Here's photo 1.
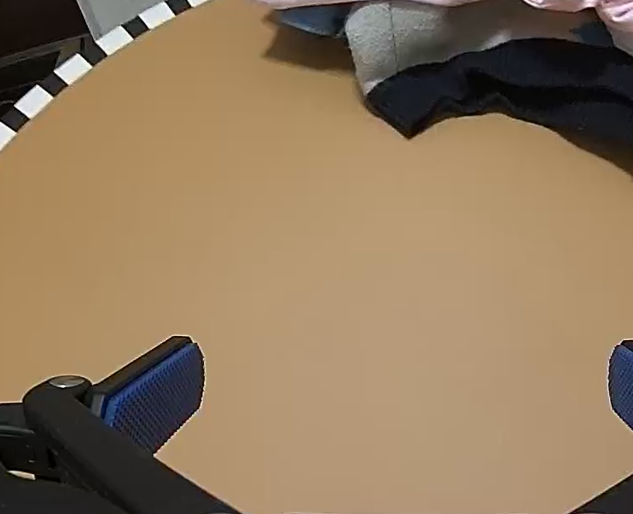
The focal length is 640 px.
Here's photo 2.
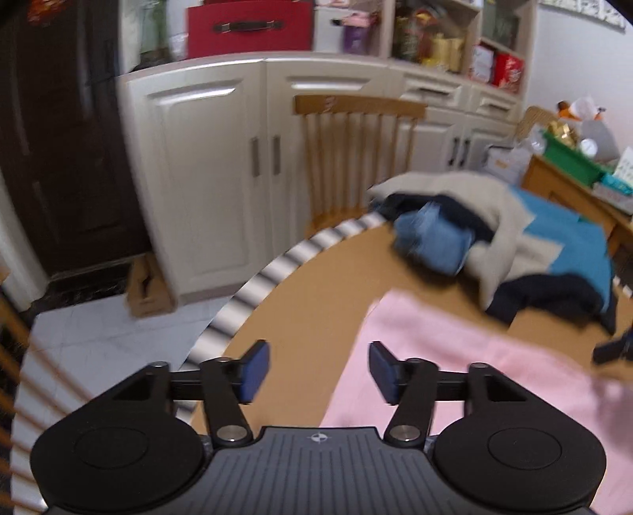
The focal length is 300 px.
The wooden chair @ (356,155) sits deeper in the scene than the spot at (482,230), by 614 millimeters.
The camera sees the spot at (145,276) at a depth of 1220 millimeters.
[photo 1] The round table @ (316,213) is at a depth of 368 millimeters.
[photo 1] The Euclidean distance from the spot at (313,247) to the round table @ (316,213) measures 23 millimeters.
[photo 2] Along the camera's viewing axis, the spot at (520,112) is 1071 millimeters out.
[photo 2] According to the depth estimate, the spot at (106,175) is 1099 millimeters from the camera.
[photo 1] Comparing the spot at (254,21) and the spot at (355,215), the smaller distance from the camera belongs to the spot at (355,215).
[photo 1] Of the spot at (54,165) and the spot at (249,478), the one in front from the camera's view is the spot at (249,478).
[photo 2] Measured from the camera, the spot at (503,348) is 286 millimeters away.
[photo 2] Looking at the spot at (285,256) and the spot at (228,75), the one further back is the spot at (228,75).
